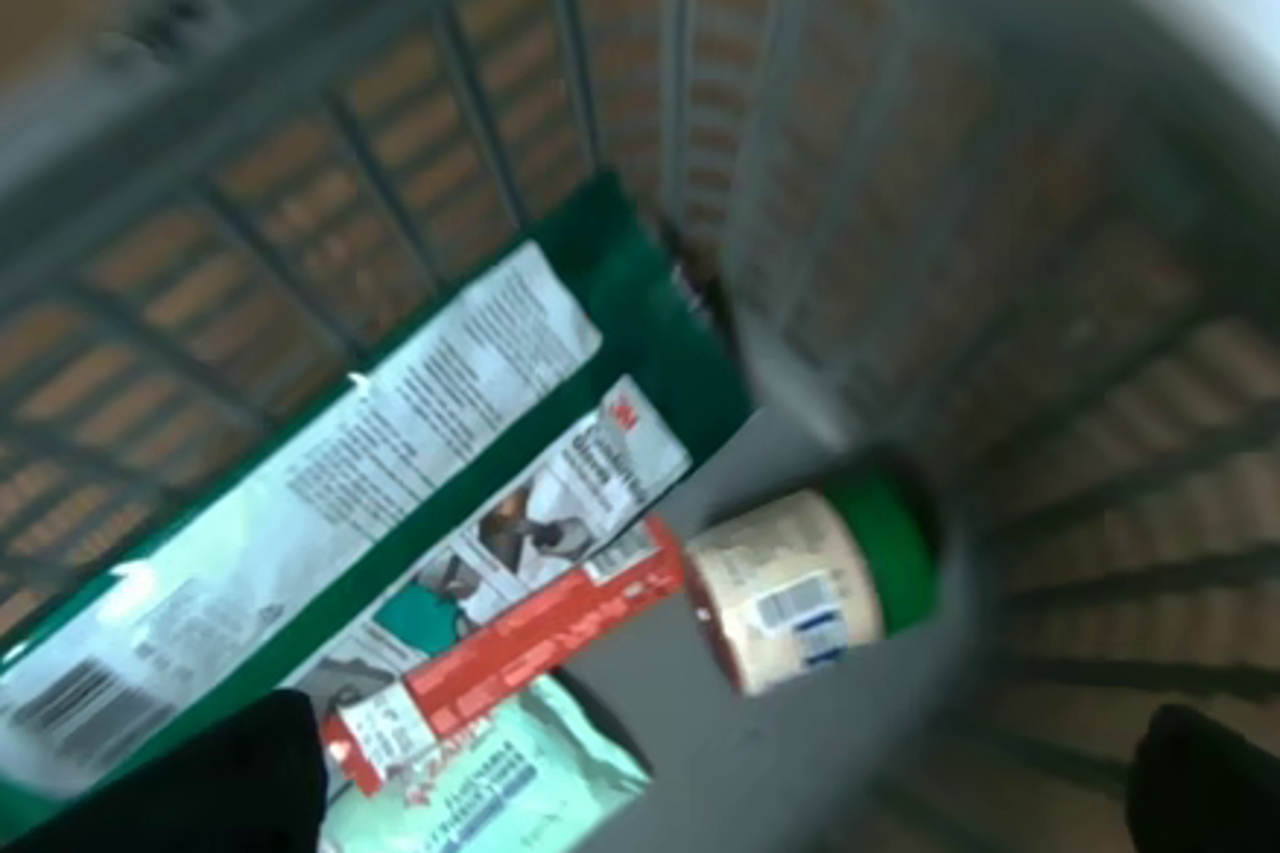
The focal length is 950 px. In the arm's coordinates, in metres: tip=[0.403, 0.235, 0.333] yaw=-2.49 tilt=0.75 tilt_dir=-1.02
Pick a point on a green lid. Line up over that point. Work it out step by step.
Green lid: pixel (863, 495)
Where the gripper would land: (663, 713)
Gap right in the image ≈ 0.074 m
Gap up in the image ≈ 0.084 m
Image right, in the arm's axes = (cos(yaw), sin(yaw)) = (cos(-2.49), sin(-2.49)) = (-0.795, -0.606)
Image up, in the arm's axes = (-sin(yaw), cos(yaw)) = (0.606, -0.795)
Move = gap right × image right + gap up × image up = 0.074 × (-0.795, -0.606) + 0.084 × (0.606, -0.795) = (-0.008, -0.112) m
New position = tip + move = (0.403, 0.235) + (-0.008, -0.112) = (0.395, 0.123) m
Length of the move = √((-0.008)² + (-0.112)²) = 0.112 m
Lined up before moving (within 0.02 m)? 0.112 ≥ 0.02, so no
